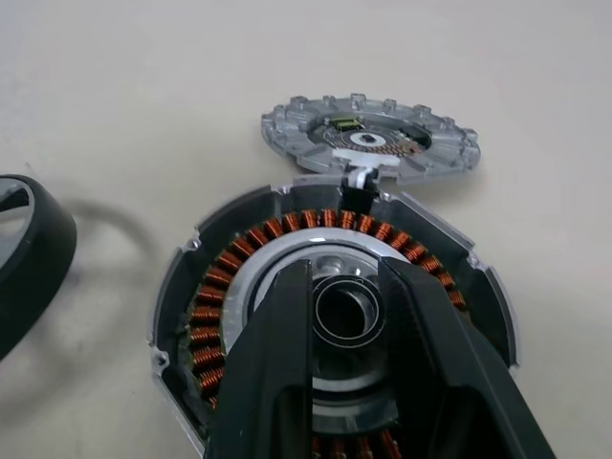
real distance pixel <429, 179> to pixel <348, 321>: 6 cm
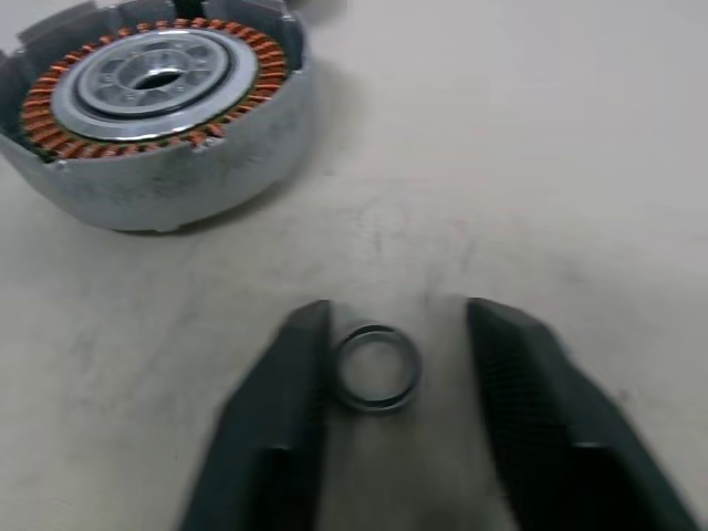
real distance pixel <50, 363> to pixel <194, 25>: 11 cm
